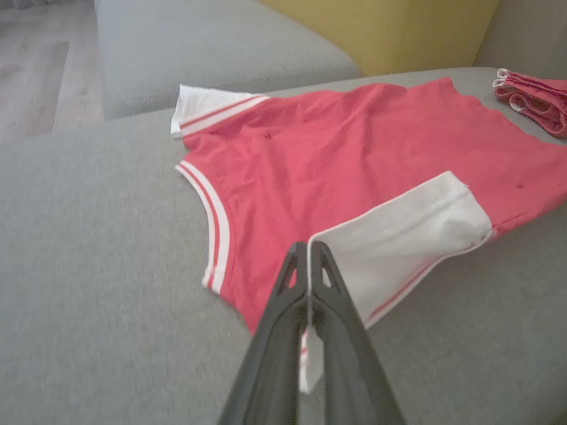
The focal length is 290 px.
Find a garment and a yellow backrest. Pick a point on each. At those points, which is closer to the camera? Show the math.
Garment: pixel (558, 102), depth ≈ 37.6 cm
Yellow backrest: pixel (400, 36), depth ≈ 63.5 cm
Compare the depths: 37.6 < 63.5
Closer to the camera: garment
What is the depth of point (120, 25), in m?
0.74
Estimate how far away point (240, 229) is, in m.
0.23
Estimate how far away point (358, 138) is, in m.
0.31
